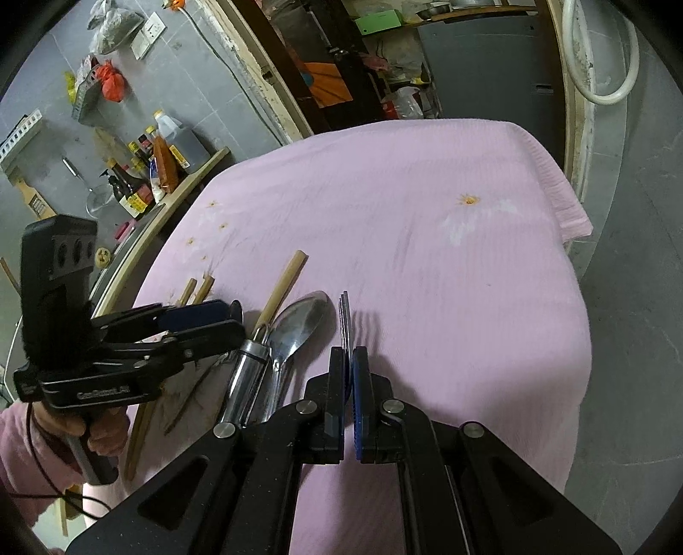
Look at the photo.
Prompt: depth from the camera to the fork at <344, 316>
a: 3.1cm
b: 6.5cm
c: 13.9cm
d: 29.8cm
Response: c

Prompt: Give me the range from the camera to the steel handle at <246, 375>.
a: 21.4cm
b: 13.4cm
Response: b

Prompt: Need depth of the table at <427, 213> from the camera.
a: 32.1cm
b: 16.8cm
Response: b

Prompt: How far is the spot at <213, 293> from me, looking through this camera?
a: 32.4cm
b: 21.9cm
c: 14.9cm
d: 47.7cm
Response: b

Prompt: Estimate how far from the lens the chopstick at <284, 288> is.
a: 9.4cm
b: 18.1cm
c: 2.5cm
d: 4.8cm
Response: b

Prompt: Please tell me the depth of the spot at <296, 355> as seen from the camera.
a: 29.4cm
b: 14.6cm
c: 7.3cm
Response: b

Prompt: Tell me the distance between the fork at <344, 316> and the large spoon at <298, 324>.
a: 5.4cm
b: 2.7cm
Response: b

